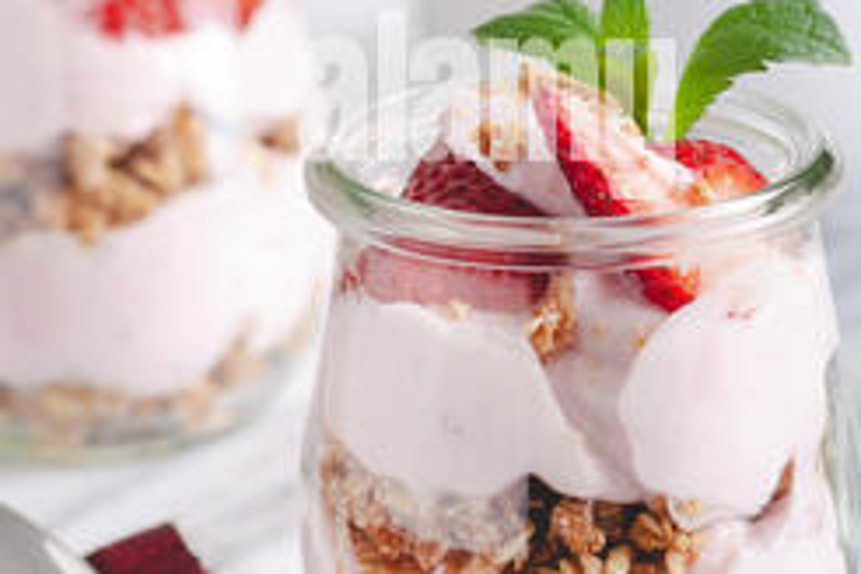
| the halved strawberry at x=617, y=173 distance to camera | 0.44 m. |
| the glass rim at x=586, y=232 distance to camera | 0.44 m. |
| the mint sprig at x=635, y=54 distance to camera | 0.46 m. |
